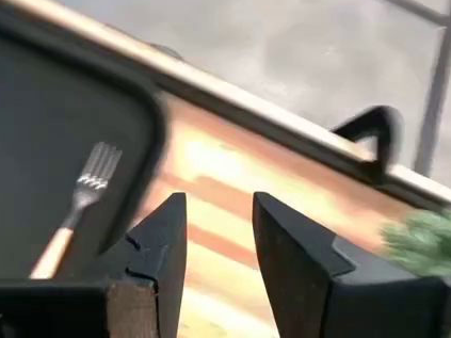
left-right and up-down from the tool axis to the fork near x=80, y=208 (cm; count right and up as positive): (-12.3, -12.7)
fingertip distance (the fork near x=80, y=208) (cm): 27.6
